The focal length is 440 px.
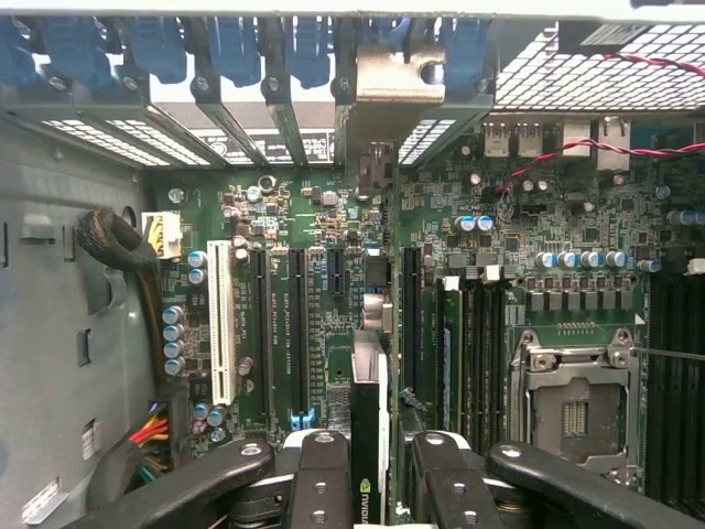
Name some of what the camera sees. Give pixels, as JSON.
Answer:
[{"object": "graphics card", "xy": [370, 418]}]

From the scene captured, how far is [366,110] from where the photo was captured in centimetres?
12.4

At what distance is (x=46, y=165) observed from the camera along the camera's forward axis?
0.503 ft

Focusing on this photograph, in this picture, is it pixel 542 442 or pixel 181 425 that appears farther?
pixel 542 442

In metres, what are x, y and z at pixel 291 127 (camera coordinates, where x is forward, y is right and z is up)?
(0.155, -0.022, 0.051)

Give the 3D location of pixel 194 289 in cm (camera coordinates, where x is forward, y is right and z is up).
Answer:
(23.3, -8.5, -1.1)

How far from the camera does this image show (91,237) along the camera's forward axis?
0.169 metres

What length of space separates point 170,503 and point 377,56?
0.114 m

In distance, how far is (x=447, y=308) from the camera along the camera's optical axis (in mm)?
226

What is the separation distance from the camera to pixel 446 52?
11.5 cm

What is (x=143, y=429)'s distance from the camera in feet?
0.656

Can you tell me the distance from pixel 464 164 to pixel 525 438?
15.7cm

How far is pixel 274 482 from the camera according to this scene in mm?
91

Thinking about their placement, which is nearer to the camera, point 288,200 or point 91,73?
point 91,73

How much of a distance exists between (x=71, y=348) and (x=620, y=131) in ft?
0.867

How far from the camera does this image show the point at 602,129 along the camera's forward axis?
0.690 feet

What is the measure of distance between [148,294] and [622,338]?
0.865ft

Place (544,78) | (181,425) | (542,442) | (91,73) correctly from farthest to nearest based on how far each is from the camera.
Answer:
(542,442), (181,425), (544,78), (91,73)
